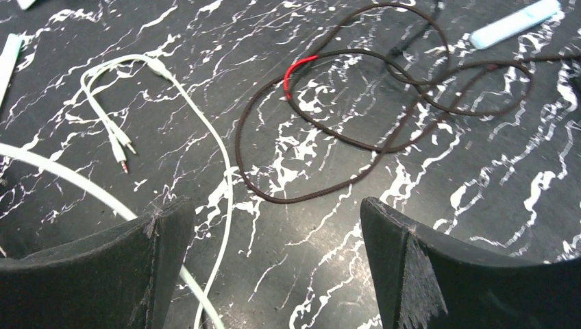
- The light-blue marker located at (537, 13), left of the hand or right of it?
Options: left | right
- right
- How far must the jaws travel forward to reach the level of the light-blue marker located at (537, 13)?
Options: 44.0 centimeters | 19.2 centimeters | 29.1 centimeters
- 29.1 centimeters
